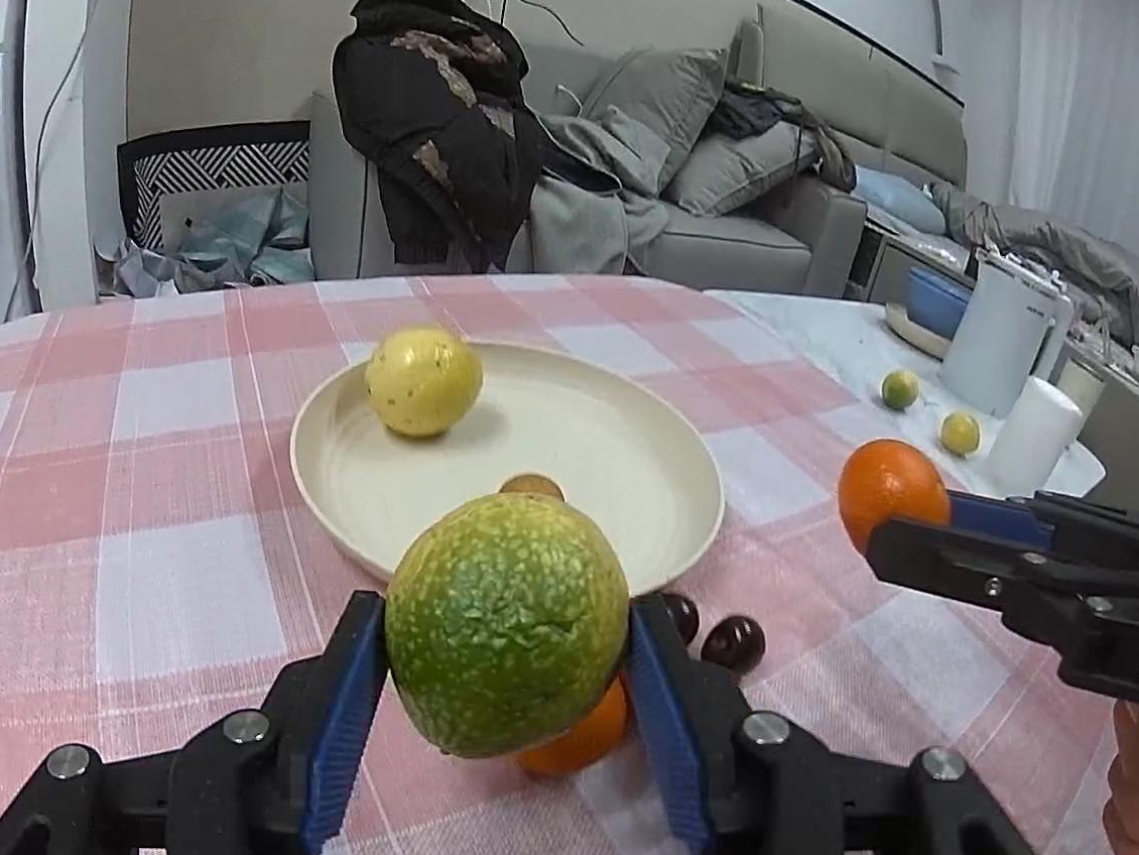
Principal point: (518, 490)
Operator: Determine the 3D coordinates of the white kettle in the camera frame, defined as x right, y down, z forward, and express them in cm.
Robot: (74.7, -19.0, 66.4)
